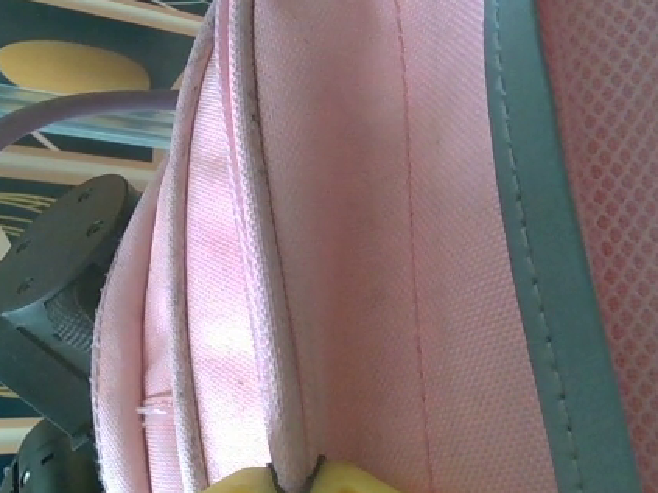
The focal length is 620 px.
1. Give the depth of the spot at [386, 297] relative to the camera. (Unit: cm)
I'd estimate 10.9 centimeters.
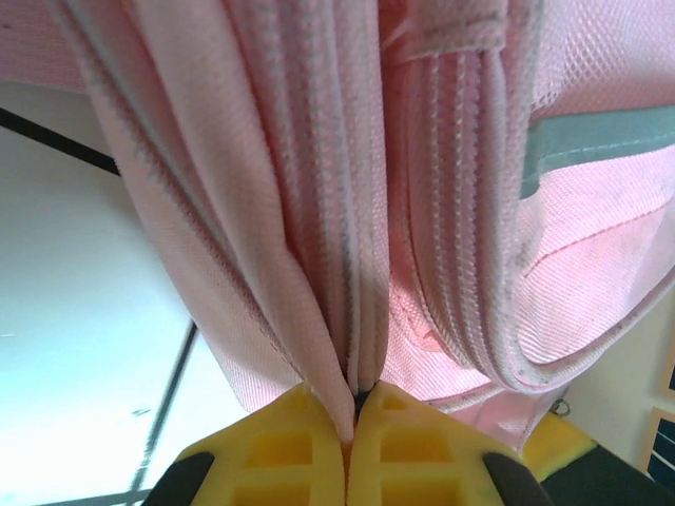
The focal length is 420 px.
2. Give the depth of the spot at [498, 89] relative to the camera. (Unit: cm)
I'd estimate 7.0 centimeters.
